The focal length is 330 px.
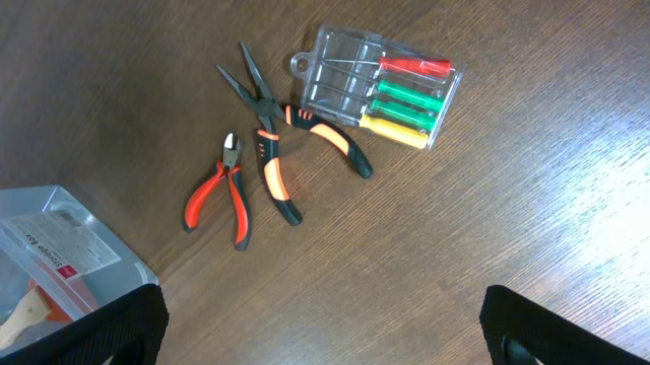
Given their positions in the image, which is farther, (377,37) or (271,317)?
(271,317)

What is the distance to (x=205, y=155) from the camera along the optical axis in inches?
12.72

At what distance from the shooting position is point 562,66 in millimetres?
244

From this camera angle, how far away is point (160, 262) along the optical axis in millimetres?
355

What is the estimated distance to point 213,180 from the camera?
12.38 inches

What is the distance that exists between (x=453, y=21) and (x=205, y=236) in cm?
29.9

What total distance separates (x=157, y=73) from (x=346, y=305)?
29.1 cm

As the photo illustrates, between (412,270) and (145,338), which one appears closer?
(145,338)

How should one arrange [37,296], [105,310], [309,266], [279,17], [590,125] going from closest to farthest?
[105,310]
[590,125]
[279,17]
[309,266]
[37,296]

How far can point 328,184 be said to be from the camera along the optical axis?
0.299 metres

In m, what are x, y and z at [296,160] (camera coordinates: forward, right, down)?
(0.303, -0.024, -0.019)

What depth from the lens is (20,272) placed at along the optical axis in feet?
1.321

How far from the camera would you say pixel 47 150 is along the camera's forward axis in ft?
1.207

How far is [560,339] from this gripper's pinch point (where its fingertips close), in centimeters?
5.6

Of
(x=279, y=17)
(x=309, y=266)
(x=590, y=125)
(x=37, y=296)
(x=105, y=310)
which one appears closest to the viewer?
(x=105, y=310)

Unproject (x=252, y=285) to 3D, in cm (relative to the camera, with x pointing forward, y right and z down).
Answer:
(33.4, -7.1, 10.6)

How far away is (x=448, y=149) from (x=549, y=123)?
0.251ft

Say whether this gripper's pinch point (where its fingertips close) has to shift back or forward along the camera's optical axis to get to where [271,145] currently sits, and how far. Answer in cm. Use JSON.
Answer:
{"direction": "forward", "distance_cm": 19.6}

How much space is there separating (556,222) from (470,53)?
0.497ft

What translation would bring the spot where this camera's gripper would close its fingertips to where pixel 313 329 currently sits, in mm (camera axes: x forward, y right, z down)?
(231, -8, 112)

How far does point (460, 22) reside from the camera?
25.5 centimetres

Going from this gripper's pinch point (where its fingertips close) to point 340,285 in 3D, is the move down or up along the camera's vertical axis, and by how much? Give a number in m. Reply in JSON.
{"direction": "down", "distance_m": 0.064}

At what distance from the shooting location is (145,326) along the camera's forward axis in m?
0.085

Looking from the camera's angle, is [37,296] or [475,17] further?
[37,296]

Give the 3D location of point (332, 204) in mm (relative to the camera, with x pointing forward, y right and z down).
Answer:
(302, 10, 21)

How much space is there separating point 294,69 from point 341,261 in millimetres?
179

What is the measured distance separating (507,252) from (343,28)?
0.231m
